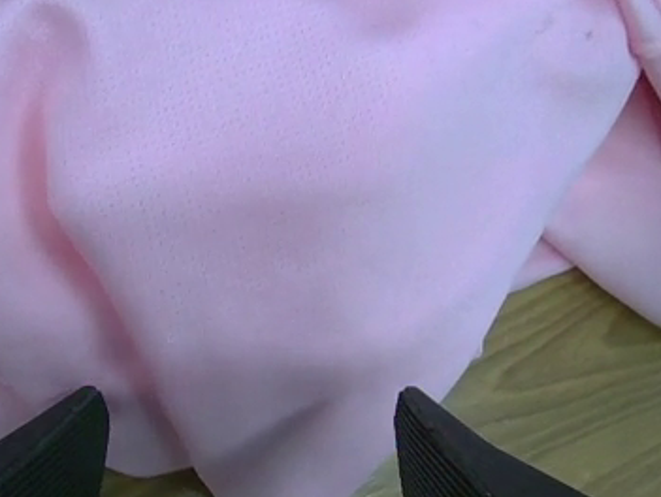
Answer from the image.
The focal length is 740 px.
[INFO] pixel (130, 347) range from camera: 15.2 centimetres.
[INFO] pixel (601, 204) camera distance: 22.2 centimetres.
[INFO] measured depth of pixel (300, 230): 15.0 centimetres.
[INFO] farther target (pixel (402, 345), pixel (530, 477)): Pixel (402, 345).
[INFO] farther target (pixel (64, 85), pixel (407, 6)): Pixel (407, 6).
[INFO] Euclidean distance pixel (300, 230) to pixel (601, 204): 11.2 centimetres.
